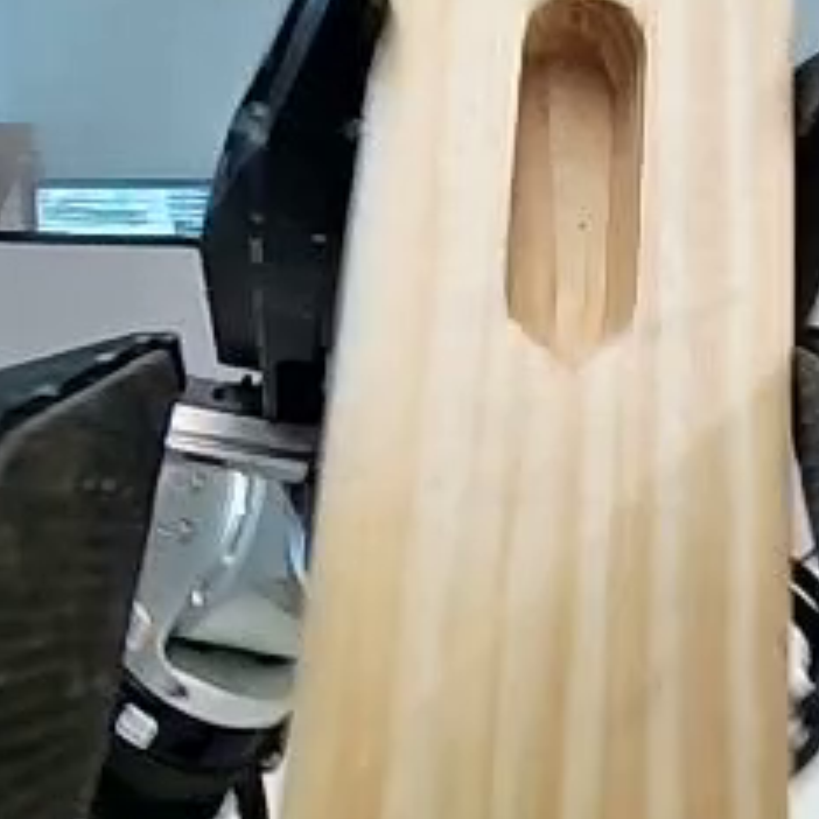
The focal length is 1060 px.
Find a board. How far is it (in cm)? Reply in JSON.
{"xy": [533, 789], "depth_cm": 8.1}
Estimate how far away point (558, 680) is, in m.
0.082
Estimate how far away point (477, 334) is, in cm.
9.0
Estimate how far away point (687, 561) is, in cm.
8.5
